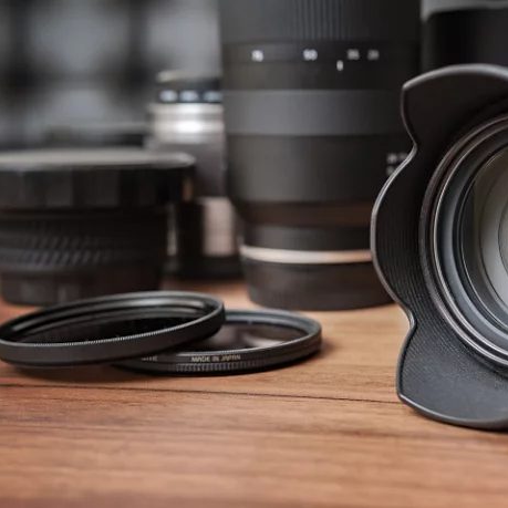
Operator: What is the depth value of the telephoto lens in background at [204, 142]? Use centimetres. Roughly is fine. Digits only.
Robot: 54
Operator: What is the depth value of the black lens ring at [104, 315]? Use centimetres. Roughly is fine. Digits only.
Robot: 45
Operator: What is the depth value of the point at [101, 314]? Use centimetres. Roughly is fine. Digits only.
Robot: 45
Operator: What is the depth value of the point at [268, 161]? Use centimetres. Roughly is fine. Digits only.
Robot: 48
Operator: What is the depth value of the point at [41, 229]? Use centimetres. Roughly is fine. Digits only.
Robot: 49
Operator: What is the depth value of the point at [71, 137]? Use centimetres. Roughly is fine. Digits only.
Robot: 63
